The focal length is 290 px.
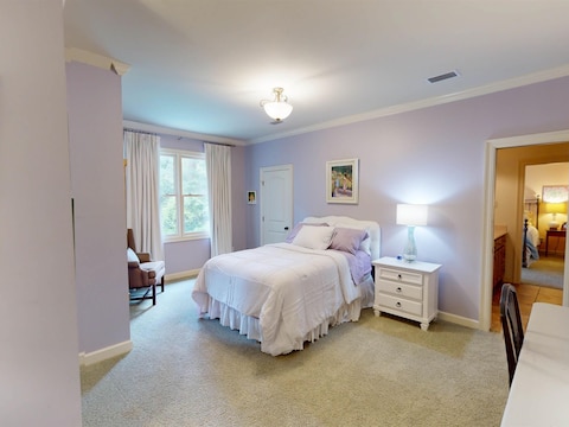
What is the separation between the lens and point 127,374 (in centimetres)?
232

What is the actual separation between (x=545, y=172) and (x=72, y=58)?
9.23 metres

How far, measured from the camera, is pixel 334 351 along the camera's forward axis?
8.59 feet

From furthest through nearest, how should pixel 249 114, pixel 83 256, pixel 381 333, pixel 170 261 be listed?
pixel 170 261, pixel 249 114, pixel 381 333, pixel 83 256

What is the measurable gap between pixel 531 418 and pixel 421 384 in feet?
5.12

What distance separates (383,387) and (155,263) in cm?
323

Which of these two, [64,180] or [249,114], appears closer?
[64,180]

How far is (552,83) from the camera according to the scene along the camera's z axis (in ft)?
8.12

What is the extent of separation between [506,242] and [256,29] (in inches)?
194

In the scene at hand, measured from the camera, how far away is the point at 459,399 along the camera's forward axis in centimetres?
195

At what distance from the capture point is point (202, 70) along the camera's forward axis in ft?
8.33

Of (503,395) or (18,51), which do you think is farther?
(503,395)

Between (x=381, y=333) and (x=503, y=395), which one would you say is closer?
(x=503, y=395)

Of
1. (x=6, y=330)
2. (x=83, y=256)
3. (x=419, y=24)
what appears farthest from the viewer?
(x=83, y=256)

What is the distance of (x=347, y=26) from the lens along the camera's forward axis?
188 centimetres

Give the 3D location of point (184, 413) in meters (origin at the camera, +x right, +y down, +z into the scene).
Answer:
(-0.65, 1.31, 1.90)

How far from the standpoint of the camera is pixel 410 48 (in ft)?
7.00

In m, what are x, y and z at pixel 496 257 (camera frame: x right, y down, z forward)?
(3.13, 0.66, 4.11)

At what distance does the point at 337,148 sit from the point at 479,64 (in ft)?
6.66

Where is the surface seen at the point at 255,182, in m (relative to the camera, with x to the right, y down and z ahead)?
(-0.55, -0.62, 5.61)

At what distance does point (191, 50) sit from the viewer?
2202mm

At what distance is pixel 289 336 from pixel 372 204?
6.97ft

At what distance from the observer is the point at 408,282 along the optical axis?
3082 millimetres
